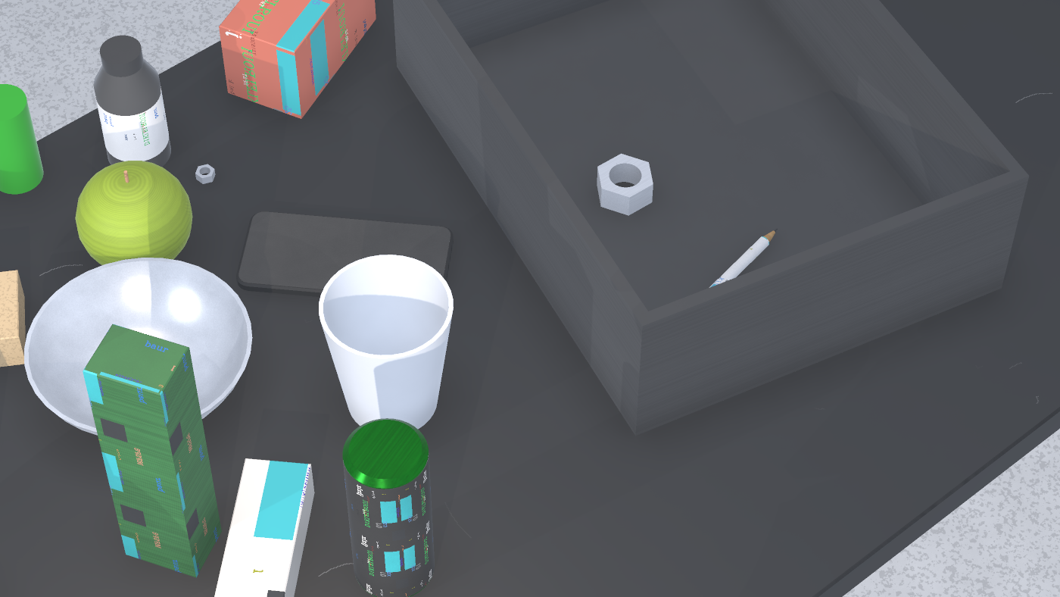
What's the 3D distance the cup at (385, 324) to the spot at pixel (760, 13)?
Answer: roughly 1.5 feet
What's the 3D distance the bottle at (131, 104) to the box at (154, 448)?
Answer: roughly 1.2 feet
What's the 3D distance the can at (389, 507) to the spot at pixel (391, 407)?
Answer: roughly 0.5 feet
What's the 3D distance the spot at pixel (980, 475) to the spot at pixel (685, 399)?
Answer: roughly 0.7 feet
